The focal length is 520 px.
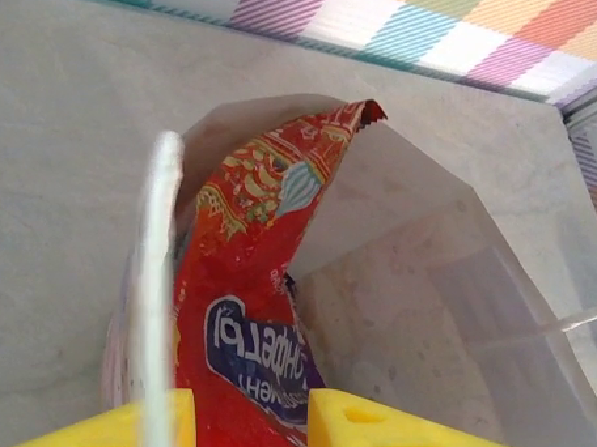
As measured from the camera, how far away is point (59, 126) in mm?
410

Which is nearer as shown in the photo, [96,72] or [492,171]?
[96,72]

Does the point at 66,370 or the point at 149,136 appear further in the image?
the point at 149,136

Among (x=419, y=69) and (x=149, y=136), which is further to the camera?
(x=419, y=69)

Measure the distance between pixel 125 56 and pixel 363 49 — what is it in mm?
305

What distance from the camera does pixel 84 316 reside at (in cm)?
36.7

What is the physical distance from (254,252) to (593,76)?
806 mm

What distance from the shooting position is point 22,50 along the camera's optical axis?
41.6cm

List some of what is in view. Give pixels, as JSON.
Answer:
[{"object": "paper bag", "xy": [426, 286]}]

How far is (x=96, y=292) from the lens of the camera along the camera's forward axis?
0.377m

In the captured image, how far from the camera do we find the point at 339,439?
0.071 meters

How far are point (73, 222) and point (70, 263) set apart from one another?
1.31 inches

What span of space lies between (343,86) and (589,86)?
45.4 cm

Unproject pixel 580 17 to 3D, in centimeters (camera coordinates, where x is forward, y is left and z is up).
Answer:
(66.6, -34.7, 25.5)

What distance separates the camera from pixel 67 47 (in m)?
0.440

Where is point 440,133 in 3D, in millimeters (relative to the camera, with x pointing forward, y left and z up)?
(659, -175, 112)

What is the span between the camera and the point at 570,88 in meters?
0.819

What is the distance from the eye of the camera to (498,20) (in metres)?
0.642
